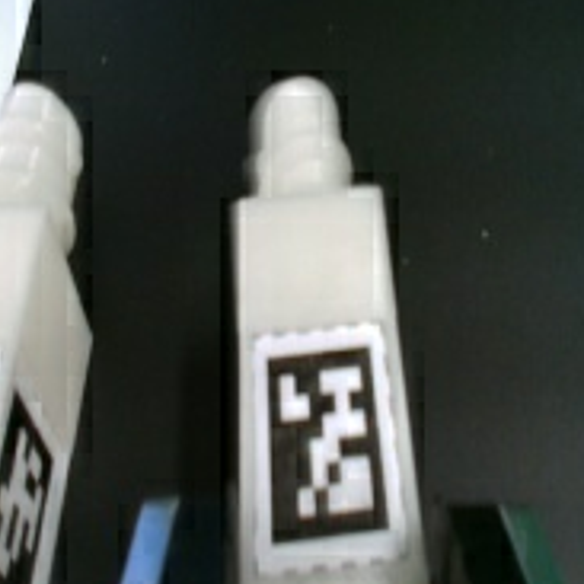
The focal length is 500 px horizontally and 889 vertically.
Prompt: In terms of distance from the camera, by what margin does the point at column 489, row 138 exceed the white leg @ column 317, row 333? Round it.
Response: about 0.07 meters

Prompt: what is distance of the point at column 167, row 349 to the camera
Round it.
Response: about 0.12 meters

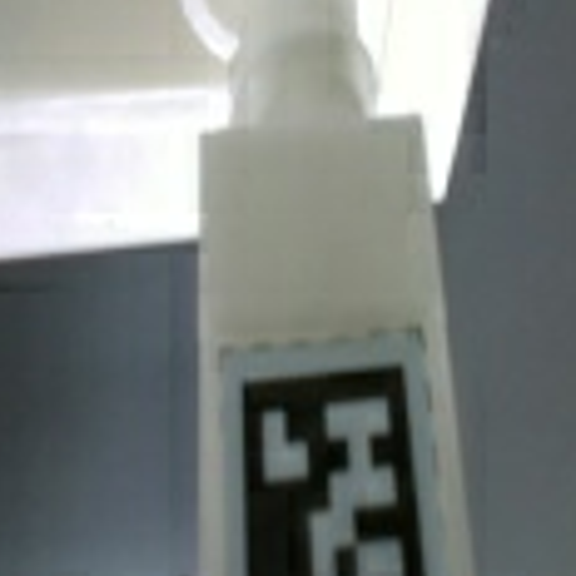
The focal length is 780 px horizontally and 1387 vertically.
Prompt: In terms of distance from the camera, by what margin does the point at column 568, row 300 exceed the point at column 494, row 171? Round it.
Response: about 0.03 meters

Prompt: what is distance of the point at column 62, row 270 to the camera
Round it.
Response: about 0.21 meters

